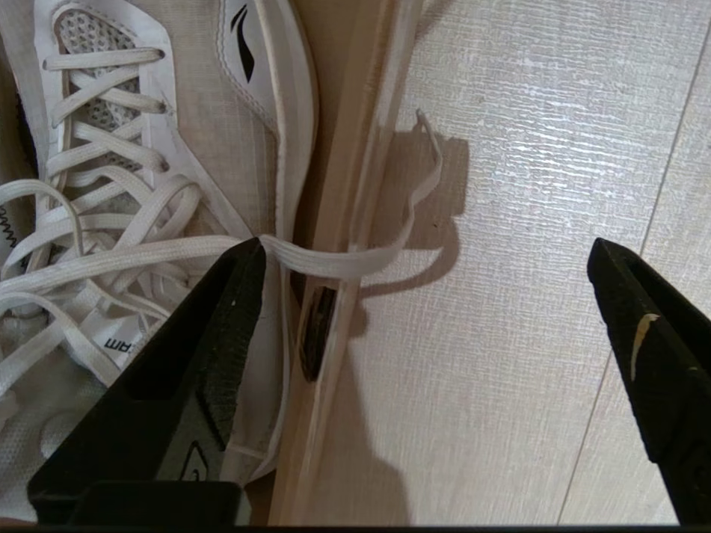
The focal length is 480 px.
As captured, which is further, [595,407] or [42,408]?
[595,407]

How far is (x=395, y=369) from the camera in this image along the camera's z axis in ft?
0.829

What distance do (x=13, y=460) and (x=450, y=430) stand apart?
19.2 cm

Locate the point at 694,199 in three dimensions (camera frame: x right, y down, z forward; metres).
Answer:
(0.151, -0.030, 0.204)

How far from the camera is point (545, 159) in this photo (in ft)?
0.682

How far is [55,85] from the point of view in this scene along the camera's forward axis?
187mm

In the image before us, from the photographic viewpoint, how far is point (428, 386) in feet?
0.830

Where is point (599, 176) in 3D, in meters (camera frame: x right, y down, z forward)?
(0.108, -0.040, 0.207)

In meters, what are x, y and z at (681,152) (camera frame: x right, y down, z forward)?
(0.142, -0.049, 0.199)

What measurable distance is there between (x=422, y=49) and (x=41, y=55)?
14.6cm

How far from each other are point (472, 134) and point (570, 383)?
13.7 centimetres

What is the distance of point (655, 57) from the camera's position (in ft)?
0.620

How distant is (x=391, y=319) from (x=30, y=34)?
0.188 metres

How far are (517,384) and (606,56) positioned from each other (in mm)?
159

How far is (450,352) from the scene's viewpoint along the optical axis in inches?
9.63

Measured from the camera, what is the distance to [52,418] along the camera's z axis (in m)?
0.167

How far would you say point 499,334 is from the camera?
23.8cm

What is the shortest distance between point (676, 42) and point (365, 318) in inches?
7.14

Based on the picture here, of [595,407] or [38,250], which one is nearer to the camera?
[38,250]

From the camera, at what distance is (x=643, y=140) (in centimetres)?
20.0
